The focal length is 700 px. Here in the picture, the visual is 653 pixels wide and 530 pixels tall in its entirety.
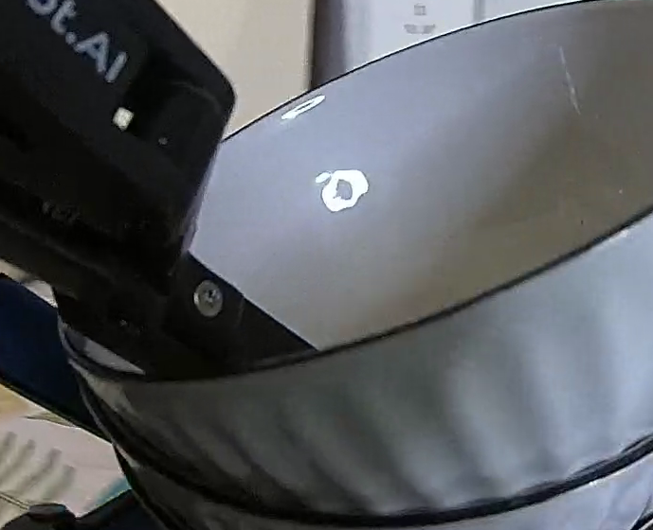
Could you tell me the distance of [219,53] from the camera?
58.4 cm

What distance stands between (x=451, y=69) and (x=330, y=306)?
58 mm

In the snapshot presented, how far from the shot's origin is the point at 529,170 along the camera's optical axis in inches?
5.73

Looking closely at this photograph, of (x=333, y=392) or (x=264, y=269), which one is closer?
(x=333, y=392)

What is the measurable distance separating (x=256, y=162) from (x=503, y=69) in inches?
2.26

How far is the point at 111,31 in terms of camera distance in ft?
0.24

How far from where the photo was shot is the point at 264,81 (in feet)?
1.86

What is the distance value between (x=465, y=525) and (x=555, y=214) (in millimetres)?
88

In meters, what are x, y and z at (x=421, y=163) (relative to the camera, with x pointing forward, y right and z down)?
(0.155, 0.021, -0.023)

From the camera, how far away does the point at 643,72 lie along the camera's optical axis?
12.0 centimetres

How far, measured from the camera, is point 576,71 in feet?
0.44

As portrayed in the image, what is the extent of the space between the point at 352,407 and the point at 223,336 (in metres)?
0.04

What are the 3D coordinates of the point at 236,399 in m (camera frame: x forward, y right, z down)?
(0.067, -0.009, 0.013)

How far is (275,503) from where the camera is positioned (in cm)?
7.6

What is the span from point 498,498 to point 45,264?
0.06 meters

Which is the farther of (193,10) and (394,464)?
(193,10)

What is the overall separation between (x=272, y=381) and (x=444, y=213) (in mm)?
98

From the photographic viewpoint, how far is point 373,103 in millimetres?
155

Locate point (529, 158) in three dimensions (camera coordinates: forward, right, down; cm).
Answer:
(14.5, 4.3, -2.3)

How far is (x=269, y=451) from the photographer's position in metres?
0.07

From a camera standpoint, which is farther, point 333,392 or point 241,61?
point 241,61

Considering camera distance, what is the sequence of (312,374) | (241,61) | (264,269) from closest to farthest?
(312,374), (264,269), (241,61)

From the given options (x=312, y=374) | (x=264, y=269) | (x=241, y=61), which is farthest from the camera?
(x=241, y=61)
